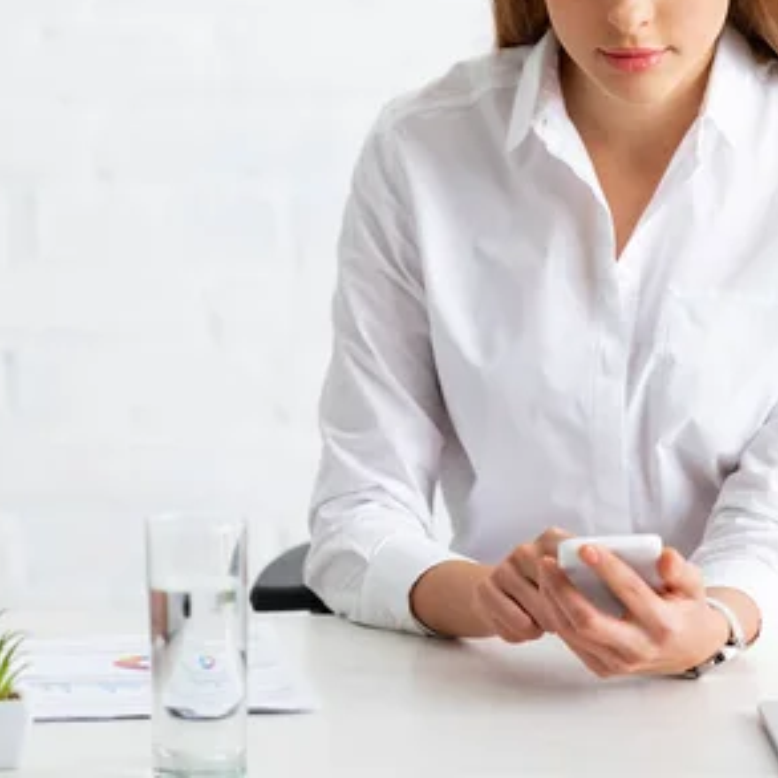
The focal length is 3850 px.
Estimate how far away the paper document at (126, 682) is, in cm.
257.6
